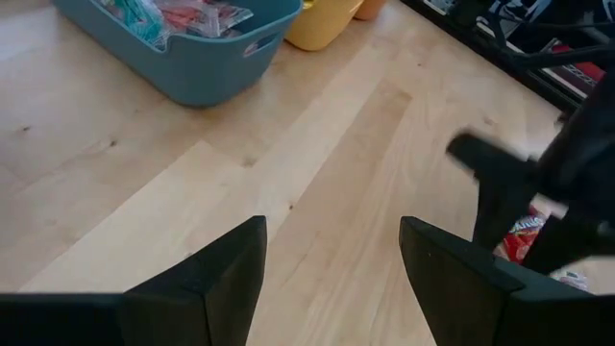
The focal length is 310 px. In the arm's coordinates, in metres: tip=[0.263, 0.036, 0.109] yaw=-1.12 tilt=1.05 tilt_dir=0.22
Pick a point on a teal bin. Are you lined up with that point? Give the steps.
Teal bin: pixel (204, 68)
Where the gripper would land if it went straight down: (256, 312)
Gap right in the image ≈ -0.069 m
Gap up in the image ≈ 0.146 m
Image right, in the arm's axes = (cos(yaw), sin(yaw)) = (cos(-1.12), sin(-1.12)) = (0.436, -0.900)
Image up, in the arm's axes = (-sin(yaw), cos(yaw)) = (0.900, 0.436)
Move = gap right · image right + gap up · image up = -0.069 · (0.436, -0.900) + 0.146 · (0.900, 0.436) = (0.101, 0.126) m
Goal = tip + move = (0.263, 0.036) + (0.101, 0.126) = (0.364, 0.162) m
Distance to move = √(0.101² + 0.126²) = 0.161 m
Lined up (within 0.02 m)? 0.161 ≥ 0.02, so no
